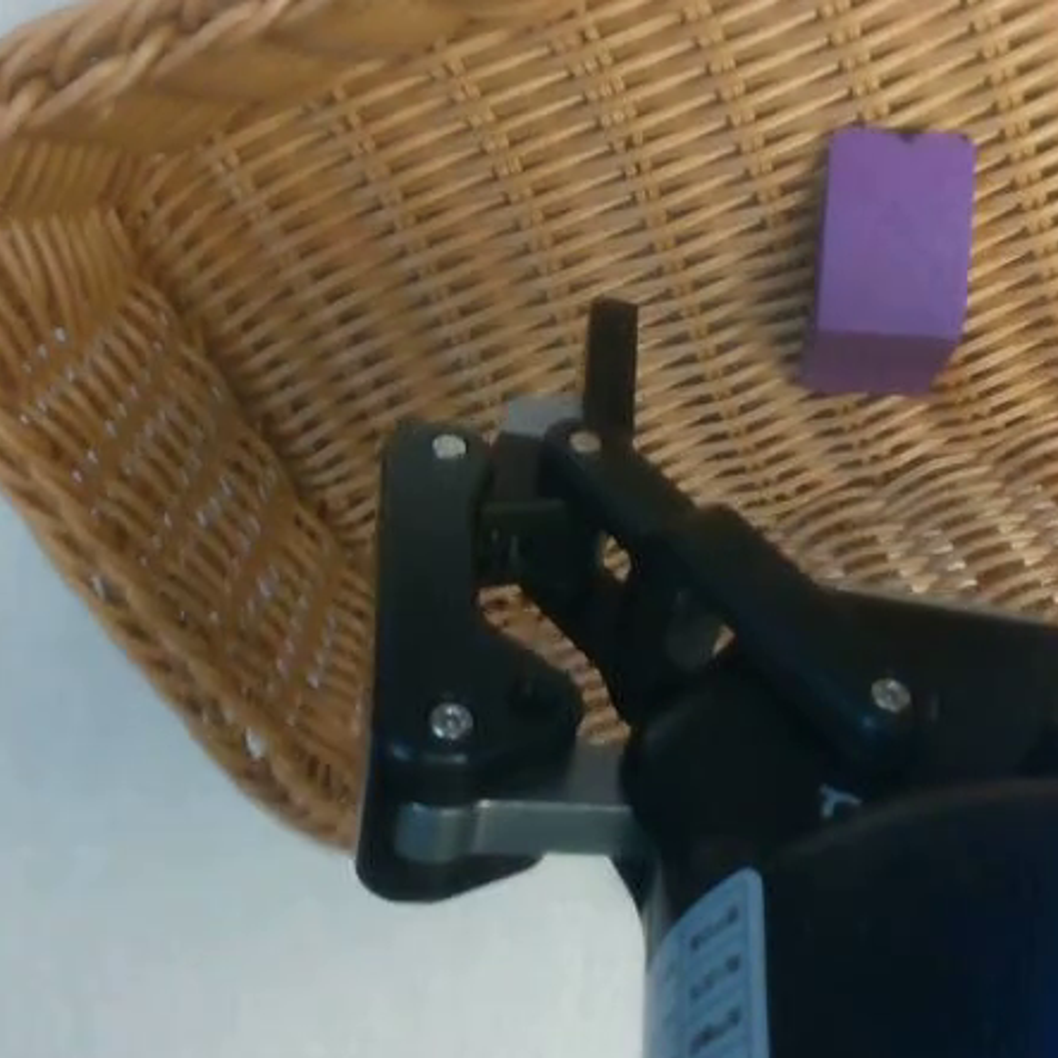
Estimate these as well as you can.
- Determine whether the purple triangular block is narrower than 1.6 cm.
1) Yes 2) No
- 2
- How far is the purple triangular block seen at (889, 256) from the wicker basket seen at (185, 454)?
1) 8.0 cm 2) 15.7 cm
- 2
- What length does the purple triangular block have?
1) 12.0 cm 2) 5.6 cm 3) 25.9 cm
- 2
